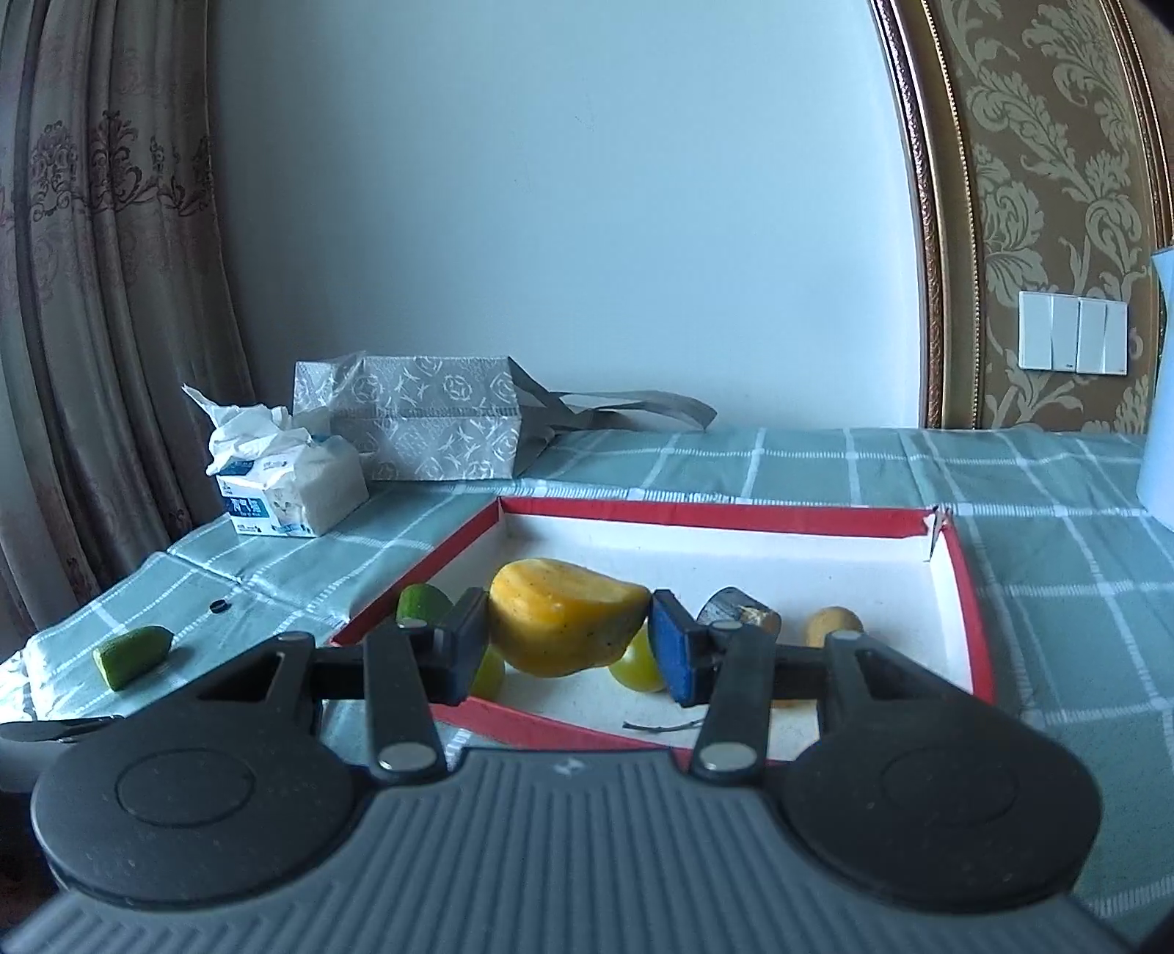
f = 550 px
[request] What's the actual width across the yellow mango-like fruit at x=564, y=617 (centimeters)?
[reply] 3.7 centimeters
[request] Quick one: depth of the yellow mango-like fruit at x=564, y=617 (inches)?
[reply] 4.9 inches
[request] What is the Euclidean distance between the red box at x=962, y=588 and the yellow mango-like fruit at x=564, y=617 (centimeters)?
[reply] 22.7 centimeters
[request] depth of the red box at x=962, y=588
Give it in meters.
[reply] 0.222 meters
